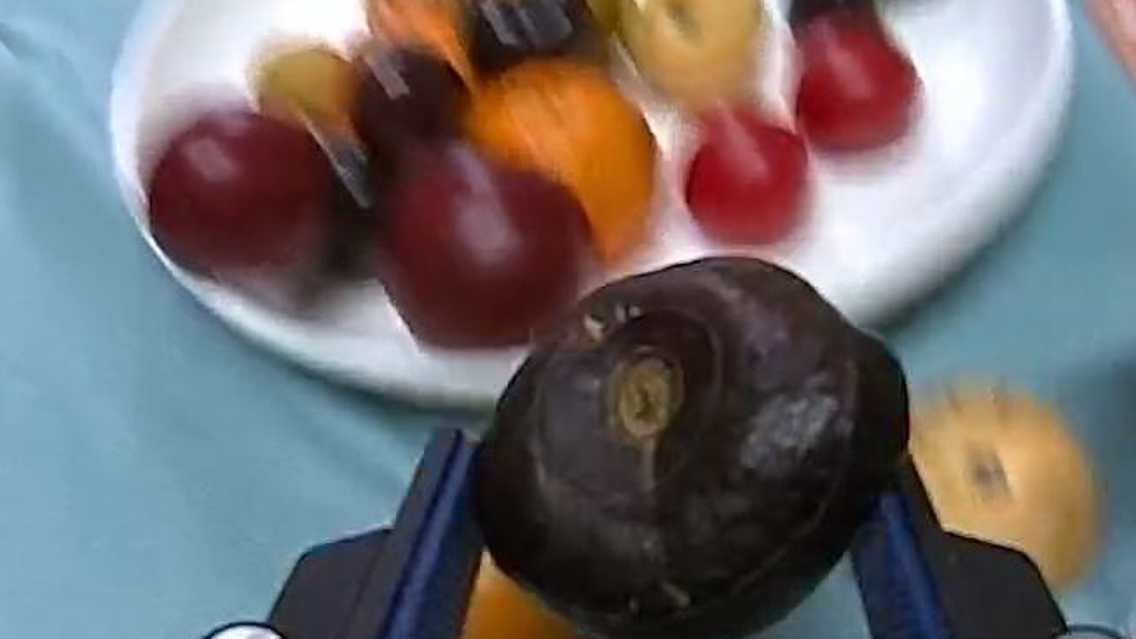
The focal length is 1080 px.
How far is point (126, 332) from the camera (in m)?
0.239
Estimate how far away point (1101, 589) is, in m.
0.185
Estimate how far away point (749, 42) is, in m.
0.268
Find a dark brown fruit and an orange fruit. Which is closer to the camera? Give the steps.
Dark brown fruit: pixel (695, 446), depth ≈ 10.4 cm
Orange fruit: pixel (559, 116), depth ≈ 22.6 cm
Depths: 10.4 < 22.6
Closer: dark brown fruit
